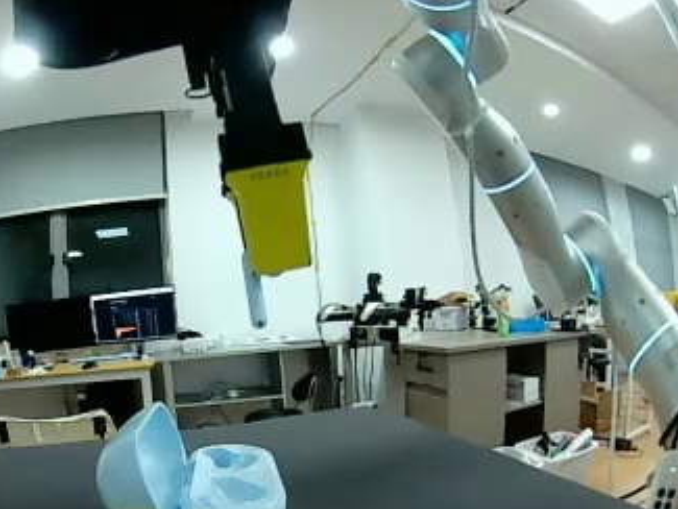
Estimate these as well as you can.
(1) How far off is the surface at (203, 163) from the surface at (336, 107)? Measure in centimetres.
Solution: Just about 109.7 centimetres.
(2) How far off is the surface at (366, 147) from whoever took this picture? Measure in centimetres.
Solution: Maybe 325.3 centimetres.
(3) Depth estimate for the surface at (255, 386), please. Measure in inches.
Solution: About 105.4 inches from the camera.
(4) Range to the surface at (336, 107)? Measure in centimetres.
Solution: The camera is 327.4 centimetres from the surface at (336, 107).
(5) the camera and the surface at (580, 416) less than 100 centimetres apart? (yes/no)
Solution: no
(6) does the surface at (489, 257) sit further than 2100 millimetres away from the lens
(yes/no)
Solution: yes
